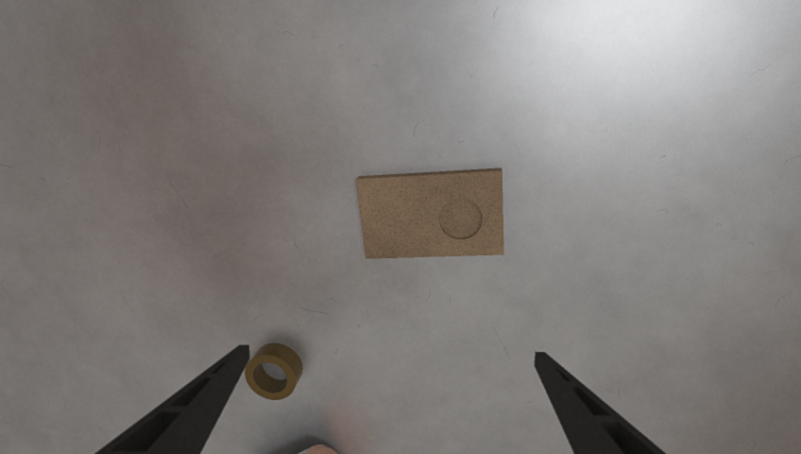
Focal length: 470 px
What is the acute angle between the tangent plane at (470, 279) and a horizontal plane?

Approx. 0°.

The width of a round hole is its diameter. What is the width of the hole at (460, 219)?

Approx. 3.3 cm.

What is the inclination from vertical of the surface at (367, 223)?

Approx. 90°.

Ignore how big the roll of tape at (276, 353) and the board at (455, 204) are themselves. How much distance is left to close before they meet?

Approx. 12.2 cm.

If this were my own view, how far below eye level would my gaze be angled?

Approx. 70°.

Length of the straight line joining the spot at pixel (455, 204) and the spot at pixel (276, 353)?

Approx. 20.8 cm.

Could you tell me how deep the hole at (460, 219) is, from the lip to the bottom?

Approx. 0.3 cm.

